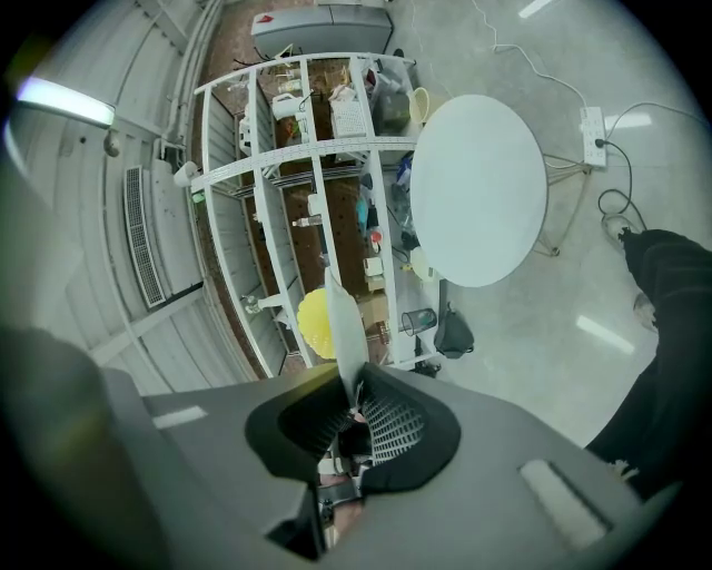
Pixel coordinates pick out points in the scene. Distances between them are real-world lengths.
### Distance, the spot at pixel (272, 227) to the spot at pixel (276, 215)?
I'd say 0.27 m.

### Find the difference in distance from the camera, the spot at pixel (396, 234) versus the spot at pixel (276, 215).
It's 0.43 m farther away.

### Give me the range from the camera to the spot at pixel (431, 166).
Somewhere near 0.41 m.

